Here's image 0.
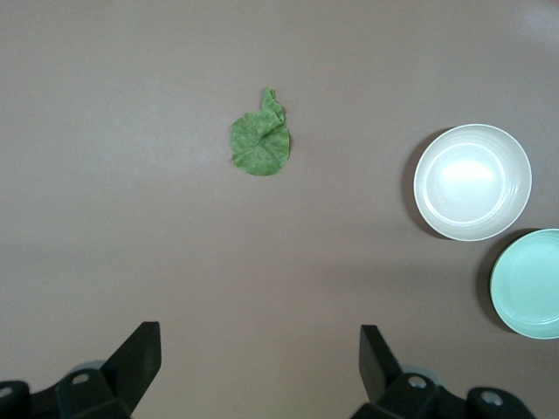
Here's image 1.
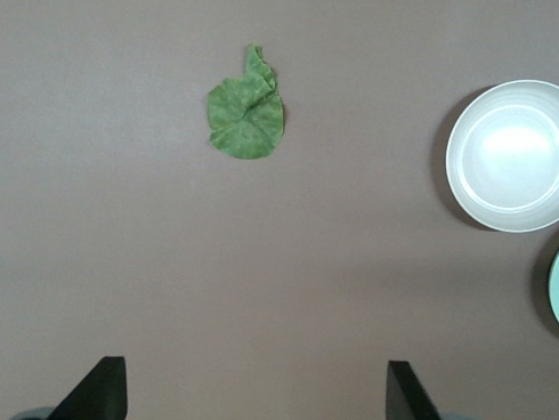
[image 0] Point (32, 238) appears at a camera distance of 61.1 cm.
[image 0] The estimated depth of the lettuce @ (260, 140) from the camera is 58.1 cm.
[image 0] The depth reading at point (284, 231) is 60.5 cm.
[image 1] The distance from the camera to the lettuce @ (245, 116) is 59.1 cm.
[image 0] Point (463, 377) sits 63.0 cm from the camera.
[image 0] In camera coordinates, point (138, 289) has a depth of 62.0 cm.
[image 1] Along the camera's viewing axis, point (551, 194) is 58.8 cm out.
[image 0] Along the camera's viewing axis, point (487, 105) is 57.6 cm out.
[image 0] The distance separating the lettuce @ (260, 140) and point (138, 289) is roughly 35.2 cm.
